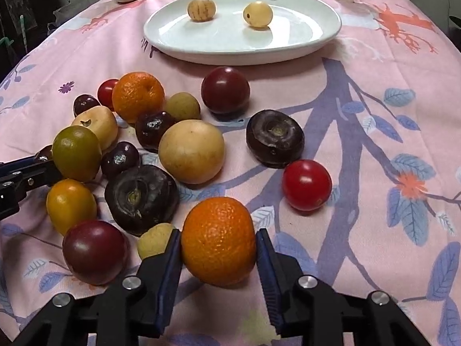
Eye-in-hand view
In the camera view, does sliding the bright orange dimpled tangerine @ (218, 241) toward the small red tomato @ (307, 185) mean moving it right or left? Answer: Right.
If the photo is rotated 90 degrees clockwise, which ends up farther left: the small red tomato @ (307, 185) or the bright orange dimpled tangerine @ (218, 241)? Answer: The bright orange dimpled tangerine.
